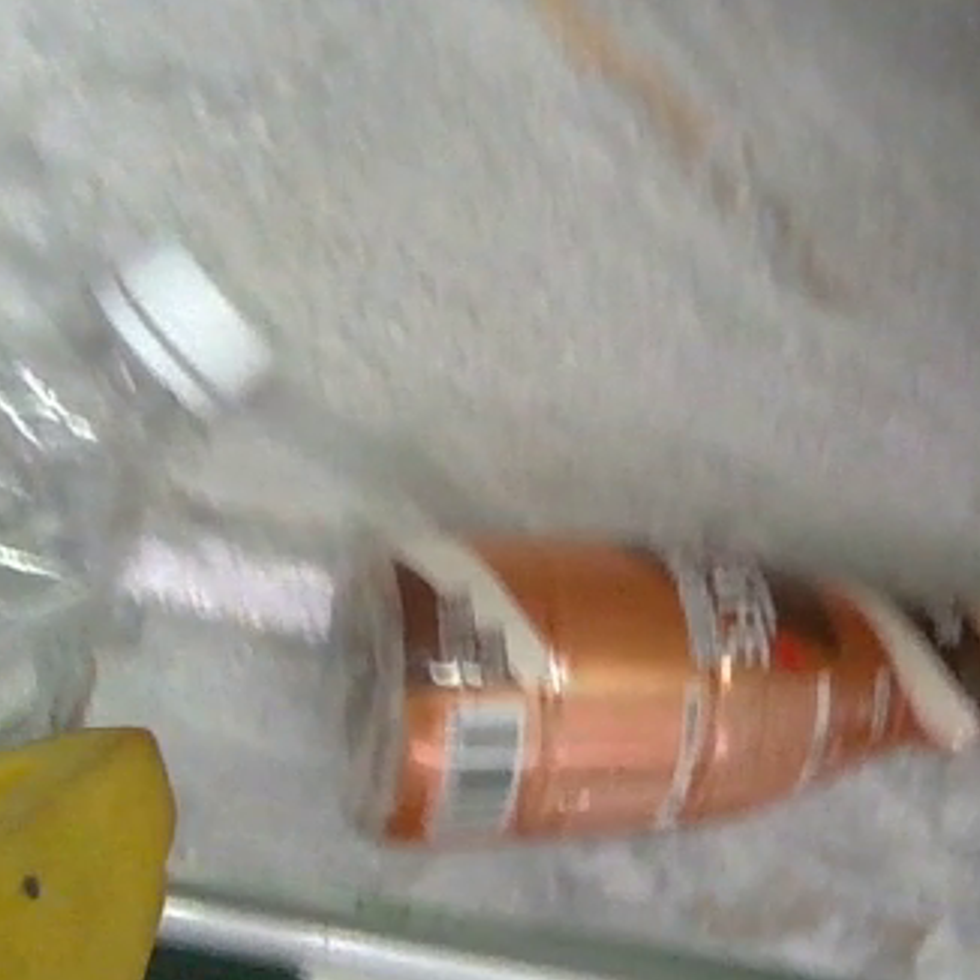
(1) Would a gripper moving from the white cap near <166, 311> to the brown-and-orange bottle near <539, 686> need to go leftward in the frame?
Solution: No.
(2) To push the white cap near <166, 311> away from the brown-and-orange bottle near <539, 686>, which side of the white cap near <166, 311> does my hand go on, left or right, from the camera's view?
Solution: Right.
